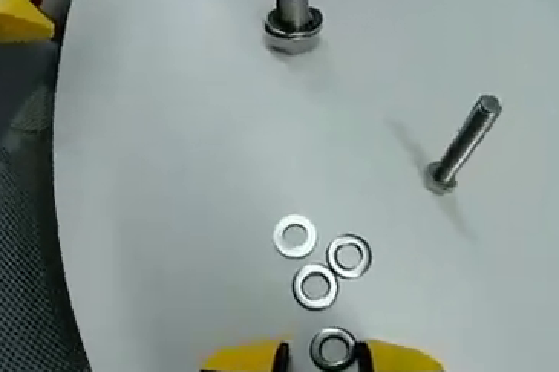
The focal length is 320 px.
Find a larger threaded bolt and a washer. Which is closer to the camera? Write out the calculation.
Larger threaded bolt: pixel (487, 109), depth ≈ 9.9 cm
Washer: pixel (296, 251), depth ≈ 14.1 cm
Compare the depths: 9.9 < 14.1
Closer: larger threaded bolt
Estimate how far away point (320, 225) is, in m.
0.147
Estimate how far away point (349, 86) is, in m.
0.180
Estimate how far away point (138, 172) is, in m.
0.159
